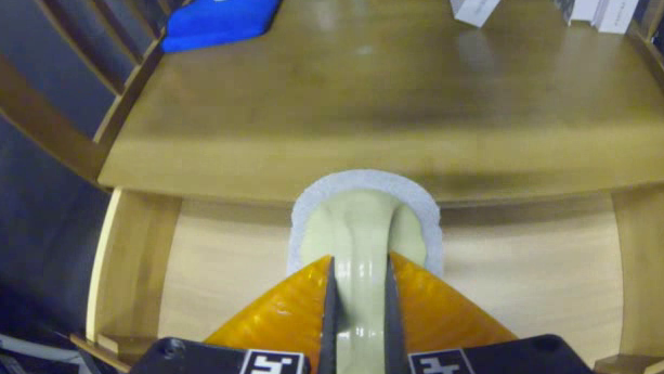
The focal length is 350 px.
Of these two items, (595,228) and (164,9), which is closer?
(595,228)

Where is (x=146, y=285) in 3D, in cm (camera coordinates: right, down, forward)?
(-19.5, 13.0, 31.7)

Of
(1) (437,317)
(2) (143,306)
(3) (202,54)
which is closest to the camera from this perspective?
(1) (437,317)

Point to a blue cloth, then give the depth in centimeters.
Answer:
(225, 15), 32.4 centimeters

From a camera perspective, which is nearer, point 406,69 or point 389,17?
point 406,69

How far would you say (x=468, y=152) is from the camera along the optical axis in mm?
223

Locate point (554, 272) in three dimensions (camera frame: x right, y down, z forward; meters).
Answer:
(0.191, 0.100, 0.257)

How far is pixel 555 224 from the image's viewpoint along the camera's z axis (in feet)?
0.90

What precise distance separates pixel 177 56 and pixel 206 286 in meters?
0.29

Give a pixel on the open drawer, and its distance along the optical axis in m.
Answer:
[529, 267], 0.266 m

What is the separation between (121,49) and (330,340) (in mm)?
367

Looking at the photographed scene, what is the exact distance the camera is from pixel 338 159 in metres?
0.24

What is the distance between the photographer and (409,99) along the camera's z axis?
0.25 m

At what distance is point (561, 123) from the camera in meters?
0.21

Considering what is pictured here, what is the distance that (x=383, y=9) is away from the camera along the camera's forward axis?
1.025ft

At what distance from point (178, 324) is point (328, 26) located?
1.297ft

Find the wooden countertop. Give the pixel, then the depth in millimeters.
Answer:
(400, 93), 258 millimeters

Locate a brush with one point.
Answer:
(364, 215)

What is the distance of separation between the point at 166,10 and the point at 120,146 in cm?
20.7

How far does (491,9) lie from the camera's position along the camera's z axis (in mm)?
251

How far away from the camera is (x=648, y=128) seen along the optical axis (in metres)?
0.19
